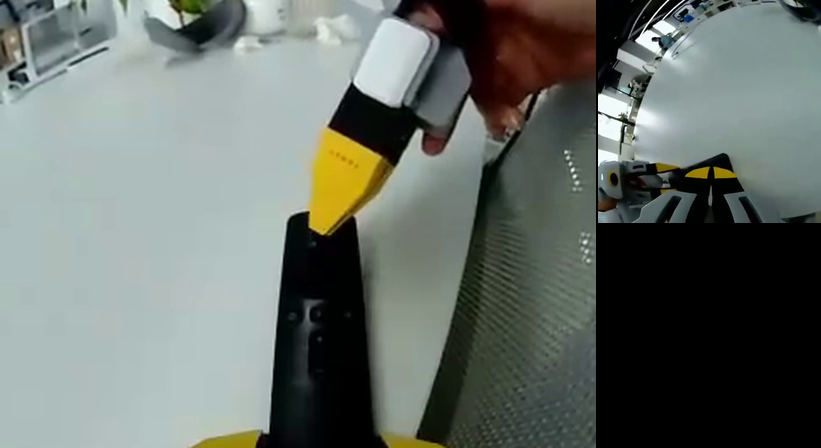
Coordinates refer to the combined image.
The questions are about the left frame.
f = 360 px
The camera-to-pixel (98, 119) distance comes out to 15 inches.
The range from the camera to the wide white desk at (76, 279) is 7 inches.
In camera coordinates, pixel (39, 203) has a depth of 10 inches.
